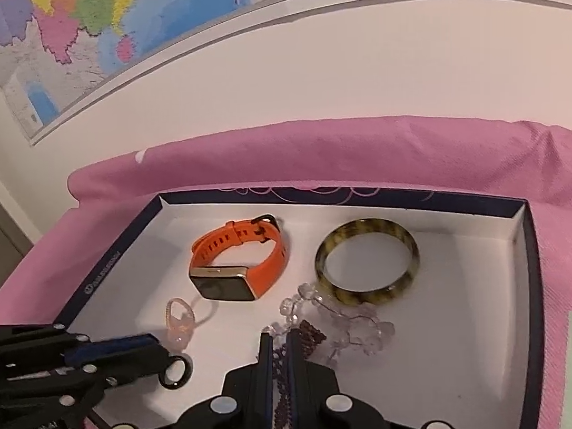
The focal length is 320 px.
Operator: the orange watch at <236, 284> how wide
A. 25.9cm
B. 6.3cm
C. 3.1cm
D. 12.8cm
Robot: B
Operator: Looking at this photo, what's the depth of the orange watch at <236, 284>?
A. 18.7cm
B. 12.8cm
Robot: A
